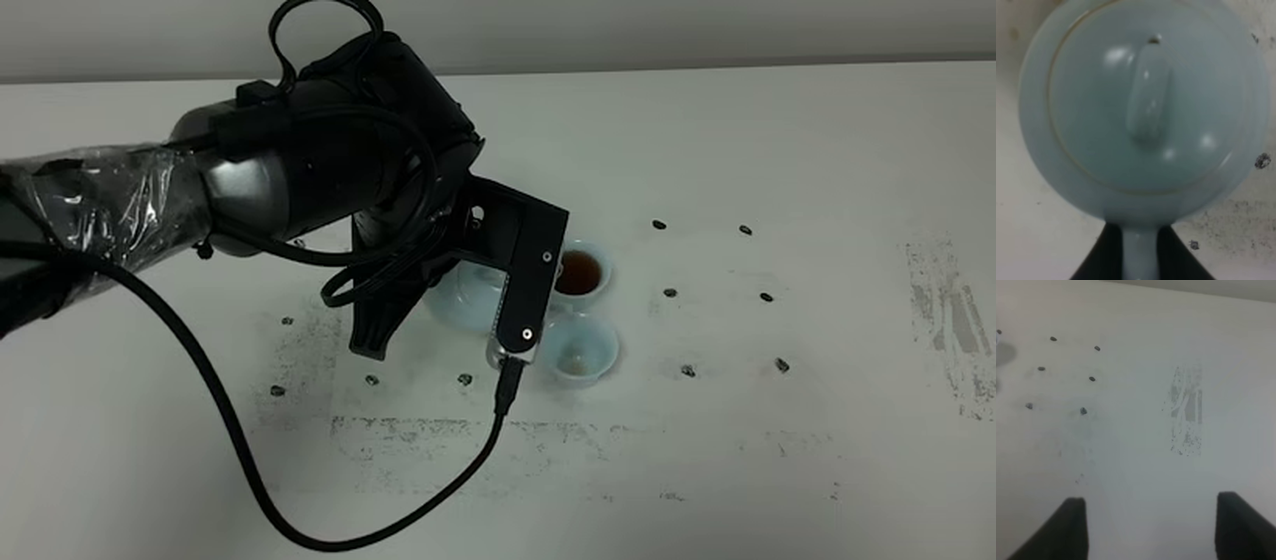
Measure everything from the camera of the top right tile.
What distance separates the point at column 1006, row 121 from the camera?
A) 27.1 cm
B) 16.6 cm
A
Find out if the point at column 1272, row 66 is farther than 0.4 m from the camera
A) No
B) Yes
A
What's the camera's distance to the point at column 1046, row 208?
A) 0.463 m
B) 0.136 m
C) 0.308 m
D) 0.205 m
C
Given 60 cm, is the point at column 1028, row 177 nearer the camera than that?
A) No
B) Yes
B
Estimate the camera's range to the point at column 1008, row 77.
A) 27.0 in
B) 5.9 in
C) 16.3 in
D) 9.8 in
D
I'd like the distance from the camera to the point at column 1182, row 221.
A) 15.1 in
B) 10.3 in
B
